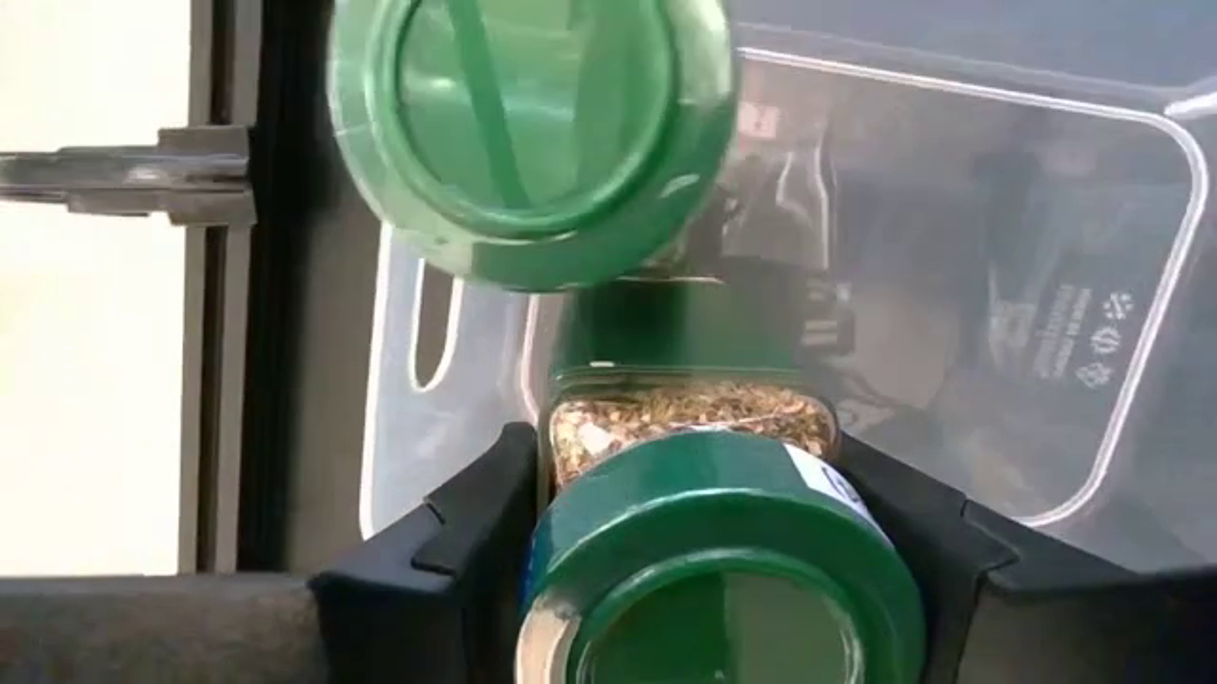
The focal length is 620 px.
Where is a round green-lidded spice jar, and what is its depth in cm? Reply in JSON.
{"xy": [719, 572], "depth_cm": 6.6}
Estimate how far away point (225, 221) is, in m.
0.162
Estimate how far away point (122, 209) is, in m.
0.161
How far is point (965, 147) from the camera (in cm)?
16.7
